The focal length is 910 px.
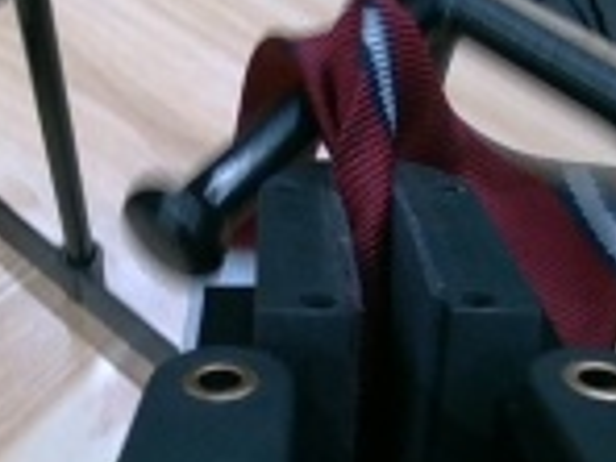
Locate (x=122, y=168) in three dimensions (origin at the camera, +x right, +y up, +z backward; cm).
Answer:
(-6.8, 2.3, -33.1)

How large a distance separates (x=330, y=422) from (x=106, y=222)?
24.9cm

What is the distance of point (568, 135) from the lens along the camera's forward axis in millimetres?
373

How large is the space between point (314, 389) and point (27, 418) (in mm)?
206

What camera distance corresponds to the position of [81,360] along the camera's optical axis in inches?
10.77

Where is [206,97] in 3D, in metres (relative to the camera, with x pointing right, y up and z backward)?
(-0.041, 0.053, -0.358)

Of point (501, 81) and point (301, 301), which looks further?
point (501, 81)

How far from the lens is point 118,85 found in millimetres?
355

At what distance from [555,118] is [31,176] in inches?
8.33

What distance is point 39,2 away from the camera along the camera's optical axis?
0.601 ft

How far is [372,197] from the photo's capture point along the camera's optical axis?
97 millimetres

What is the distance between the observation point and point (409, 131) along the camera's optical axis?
0.103m

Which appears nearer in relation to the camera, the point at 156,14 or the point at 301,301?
the point at 301,301

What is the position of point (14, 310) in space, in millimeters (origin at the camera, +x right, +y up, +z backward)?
(-92, -25, -281)

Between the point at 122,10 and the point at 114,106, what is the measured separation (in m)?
0.056

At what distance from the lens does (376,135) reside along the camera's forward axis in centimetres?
9.9

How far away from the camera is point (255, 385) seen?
70 millimetres

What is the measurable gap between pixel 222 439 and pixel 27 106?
303 mm

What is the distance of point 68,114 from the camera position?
219 mm
